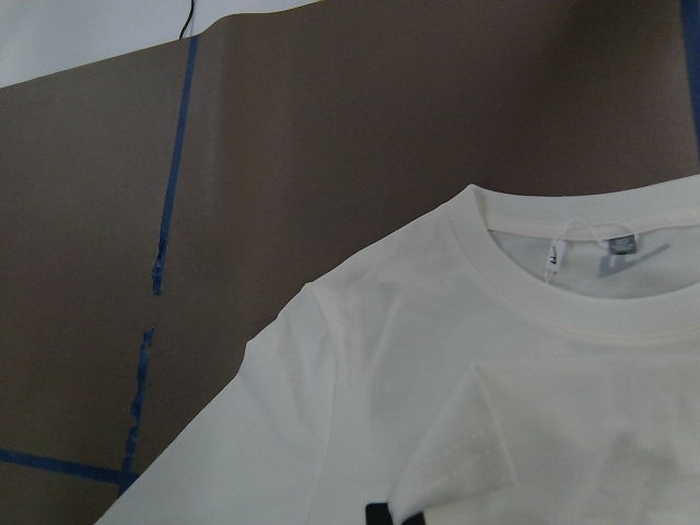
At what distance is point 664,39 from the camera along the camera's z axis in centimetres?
31.1

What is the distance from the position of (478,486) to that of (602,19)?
0.985 feet

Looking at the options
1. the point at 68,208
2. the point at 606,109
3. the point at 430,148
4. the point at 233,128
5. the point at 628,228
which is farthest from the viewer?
the point at 68,208

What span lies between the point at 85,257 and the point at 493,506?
0.401 metres

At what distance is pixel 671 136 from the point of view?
11.64 inches

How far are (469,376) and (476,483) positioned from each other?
5.5 cm

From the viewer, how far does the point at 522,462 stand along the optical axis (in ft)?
0.870

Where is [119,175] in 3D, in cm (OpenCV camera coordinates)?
(-21.8, -8.1, 47.7)

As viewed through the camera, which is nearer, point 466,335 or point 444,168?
point 466,335

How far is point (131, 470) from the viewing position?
0.385 m

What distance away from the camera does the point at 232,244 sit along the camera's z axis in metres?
0.402

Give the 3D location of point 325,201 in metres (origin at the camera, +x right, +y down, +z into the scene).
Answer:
(-0.019, -0.044, 0.378)

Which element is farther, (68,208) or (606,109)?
(68,208)

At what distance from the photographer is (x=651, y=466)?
0.835ft

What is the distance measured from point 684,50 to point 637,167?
80 millimetres

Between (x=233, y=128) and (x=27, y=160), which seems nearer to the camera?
(x=233, y=128)

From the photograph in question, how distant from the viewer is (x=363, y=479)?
1.029 feet

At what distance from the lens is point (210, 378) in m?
0.378

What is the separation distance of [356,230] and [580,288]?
151 mm

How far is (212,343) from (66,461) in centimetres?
16.6

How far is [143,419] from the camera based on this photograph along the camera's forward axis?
1.289ft

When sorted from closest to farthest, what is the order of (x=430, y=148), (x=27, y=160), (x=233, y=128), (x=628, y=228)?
(x=628, y=228) → (x=430, y=148) → (x=233, y=128) → (x=27, y=160)

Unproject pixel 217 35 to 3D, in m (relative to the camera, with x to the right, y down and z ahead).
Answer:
(-0.125, -0.210, 0.470)
